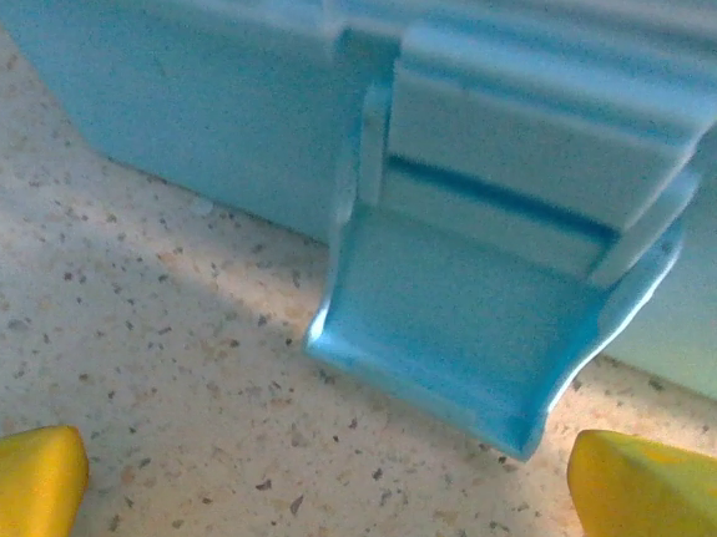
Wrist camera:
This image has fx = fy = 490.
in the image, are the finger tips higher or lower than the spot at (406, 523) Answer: The finger tips are higher in the image.
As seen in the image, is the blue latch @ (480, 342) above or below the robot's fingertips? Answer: In the image, the blue latch @ (480, 342) is above the robot's fingertips.
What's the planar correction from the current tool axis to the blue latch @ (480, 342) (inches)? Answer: To center the blue latch @ (480, 342) on the tool axis, the gripper moves 1.1 in to the right and 0.9 in up.
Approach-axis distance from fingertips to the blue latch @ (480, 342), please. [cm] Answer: About 0.7 cm along the axis.
